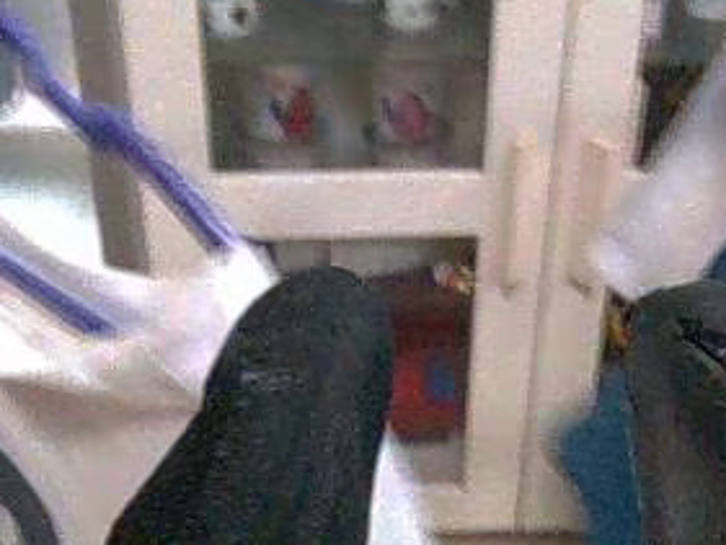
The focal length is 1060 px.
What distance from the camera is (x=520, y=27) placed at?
2.767 ft

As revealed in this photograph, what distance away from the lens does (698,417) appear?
7.8 centimetres

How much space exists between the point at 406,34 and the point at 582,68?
158 millimetres

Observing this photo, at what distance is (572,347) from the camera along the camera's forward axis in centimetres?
99.4

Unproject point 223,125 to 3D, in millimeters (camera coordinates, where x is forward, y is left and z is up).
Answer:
(898, 117, 125)

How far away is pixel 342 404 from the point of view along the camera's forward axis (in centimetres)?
7.7

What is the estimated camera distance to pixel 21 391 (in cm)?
29.8

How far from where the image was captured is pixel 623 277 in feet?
1.750

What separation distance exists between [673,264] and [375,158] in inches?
18.06

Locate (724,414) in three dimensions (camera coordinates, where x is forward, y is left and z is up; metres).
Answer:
(0.074, -0.026, -0.010)

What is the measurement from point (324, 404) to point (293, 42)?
0.857 meters

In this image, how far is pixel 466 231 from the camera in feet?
3.031

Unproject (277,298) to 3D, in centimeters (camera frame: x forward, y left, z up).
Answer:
(9.3, 0.7, -0.2)

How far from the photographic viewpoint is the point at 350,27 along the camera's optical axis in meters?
0.906

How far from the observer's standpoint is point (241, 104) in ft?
2.960

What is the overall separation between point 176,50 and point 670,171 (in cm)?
45.9
